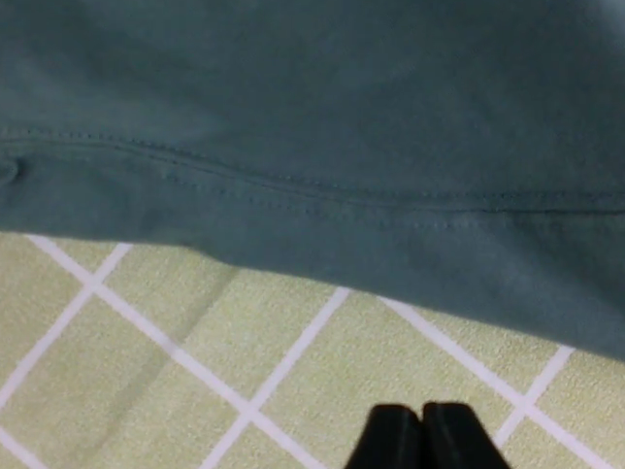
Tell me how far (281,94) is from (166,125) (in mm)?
27

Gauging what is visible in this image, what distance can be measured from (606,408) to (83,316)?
12.0cm

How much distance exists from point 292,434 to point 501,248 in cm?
6.3

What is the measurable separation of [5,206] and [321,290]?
7.4 centimetres

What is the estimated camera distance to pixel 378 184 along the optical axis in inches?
7.68

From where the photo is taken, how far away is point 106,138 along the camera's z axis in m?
0.199

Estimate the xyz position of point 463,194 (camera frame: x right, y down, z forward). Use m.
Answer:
(0.033, -0.009, 0.190)

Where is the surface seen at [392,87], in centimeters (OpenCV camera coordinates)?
(1.8, -3.3, 19.5)

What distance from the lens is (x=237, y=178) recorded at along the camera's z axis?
7.86 inches

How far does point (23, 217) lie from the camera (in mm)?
207

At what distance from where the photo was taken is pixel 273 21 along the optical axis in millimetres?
206

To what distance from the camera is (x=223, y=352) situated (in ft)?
0.667

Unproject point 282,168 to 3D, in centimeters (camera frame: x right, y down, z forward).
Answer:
(-0.7, -1.5, 19.9)

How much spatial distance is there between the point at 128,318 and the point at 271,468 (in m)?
0.048

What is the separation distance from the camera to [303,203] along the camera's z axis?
0.648 ft

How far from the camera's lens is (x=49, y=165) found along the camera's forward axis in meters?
0.203

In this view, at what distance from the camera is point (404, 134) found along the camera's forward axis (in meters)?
0.194

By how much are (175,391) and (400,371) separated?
0.169 ft
